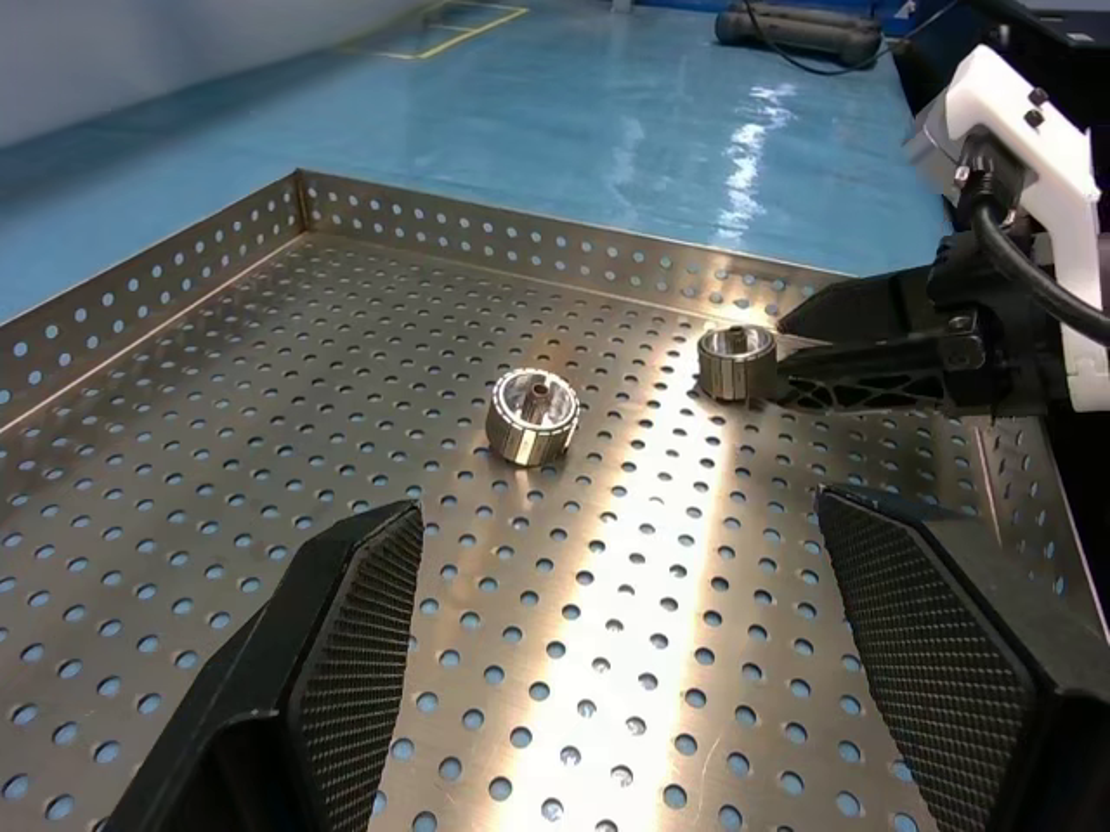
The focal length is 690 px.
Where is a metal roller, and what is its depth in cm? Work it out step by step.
Position in the image: (533, 408)
Edges: (521, 465), (543, 372)
Span in the image = √((543 - 521)² + (465 - 372)²) = 96 px
Real span ≈ 4.0 cm
Depth = focal length · real span / span in the image = 690 · 4.0 / 96 = 28.8 cm
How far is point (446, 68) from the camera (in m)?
0.724
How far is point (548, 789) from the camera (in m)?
0.182
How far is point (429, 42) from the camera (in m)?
0.795
